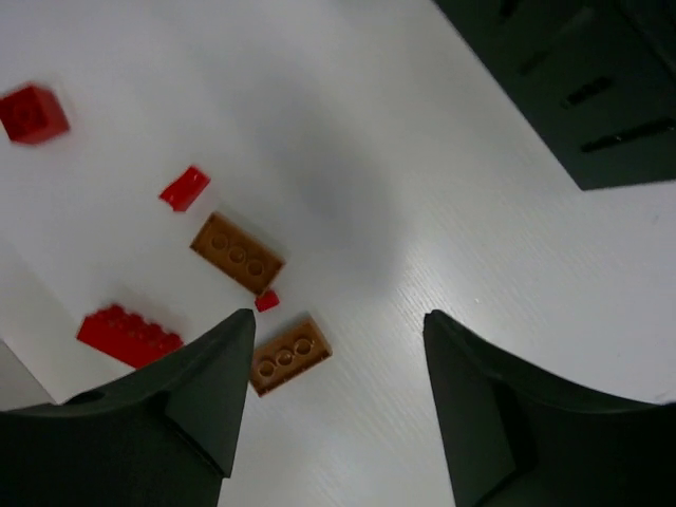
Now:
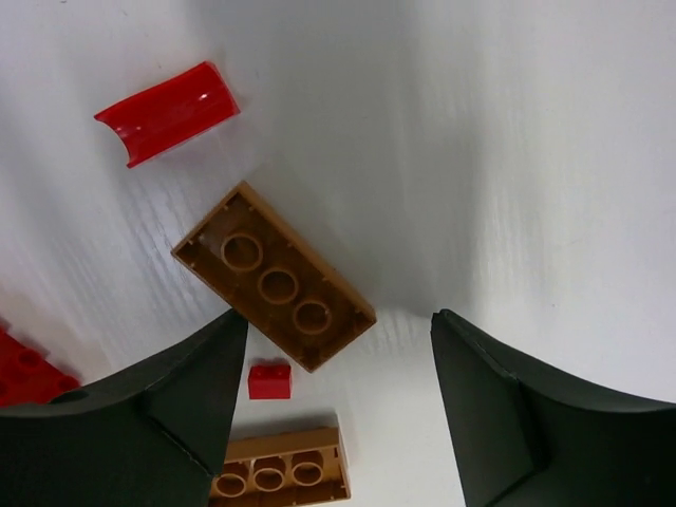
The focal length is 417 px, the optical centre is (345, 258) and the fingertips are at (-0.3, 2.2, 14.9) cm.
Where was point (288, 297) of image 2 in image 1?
[242, 260]
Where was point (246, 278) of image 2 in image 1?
[222, 254]
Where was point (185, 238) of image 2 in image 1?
[194, 239]
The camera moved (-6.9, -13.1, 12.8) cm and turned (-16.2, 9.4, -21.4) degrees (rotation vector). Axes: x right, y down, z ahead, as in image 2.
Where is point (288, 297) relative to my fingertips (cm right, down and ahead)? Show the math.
Match in image 1: (242, 260)
Lens distortion: small
Corrected for the turn = (242, 260) rotated by (16.2, -9.4, 21.4) degrees = (190, 81)
Disparity in y = 81 − 297 = -216 px
Pixels from centre = 81 − 258 = -177 px
Depth = (focal length × move down − pixels from centre × move ahead) ÷ disparity = (417 × (-13.1) − (-177) × 12.8) ÷ (-216) = (-5462.7 − (-2265.6)) ÷ (-216) = -3197.1 ÷ (-216) = 14.8 cm
Right of the camera = (x − centre x) × depth ÷ focal length = (288 − 345) × 14.8 ÷ 417 = -2.0 cm
Down from the camera = (y − centre y) × depth ÷ focal length = (297 − 258) × 14.8 ÷ 417 = 1.4 cm
Offset = (right, down, depth) − fingertips = (-2.0, 1.4, 14.8) − (-0.3, 2.2, 14.9) = (-1.7, -0.8, -0.1) cm
Between the fingers? maybe
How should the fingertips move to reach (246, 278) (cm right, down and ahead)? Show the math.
Match in image 1: (222, 254)
Lens distortion: small
Corrected for the turn = (222, 254) rotated by (16.2, -9.4, 21.4) degrees = (169, 65)
Disparity in y = 65 − 278 = -213 px
Pixels from centre = 65 − 258 = -193 px
Depth = (focal length × move down − pixels from centre × move ahead) ÷ disparity = (417 × (-13.1) − (-193) × 12.8) ÷ (-213) = (-5462.7 − (-2470.4)) ÷ (-213) = -2992.3 ÷ (-213) = 14.0 cm
Right of the camera = (x − centre x) × depth ÷ focal length = (246 − 345) × 14.0 ÷ 417 = -3.3 cm
Down from the camera = (y − centre y) × depth ÷ focal length = (278 − 258) × 14.0 ÷ 417 = 0.7 cm
Offset = (right, down, depth) − fingertips = (-3.3, 0.7, 14.0) − (-0.3, 2.2, 14.9) = (-3.0, -1.5, -0.9) cm
Between the fingers? maybe
